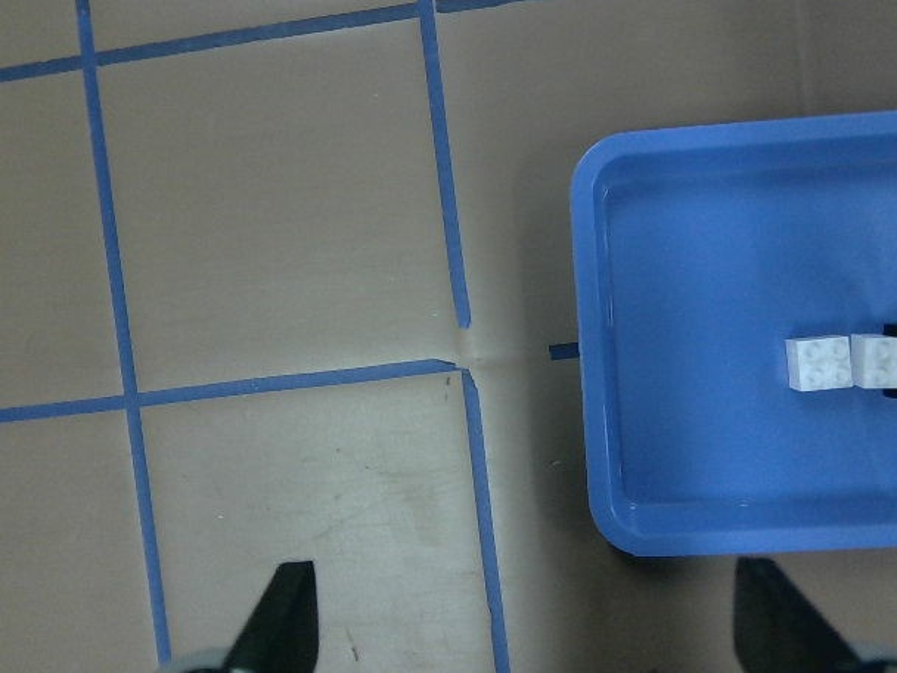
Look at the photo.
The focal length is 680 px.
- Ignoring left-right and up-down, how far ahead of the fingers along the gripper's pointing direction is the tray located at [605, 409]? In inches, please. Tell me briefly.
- I'd say 10.6 in.
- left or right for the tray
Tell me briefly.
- Right, as far as I can tell.
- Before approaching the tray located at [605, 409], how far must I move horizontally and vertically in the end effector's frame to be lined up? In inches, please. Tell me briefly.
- It's 2.7 in to the right and 1.0 in down.
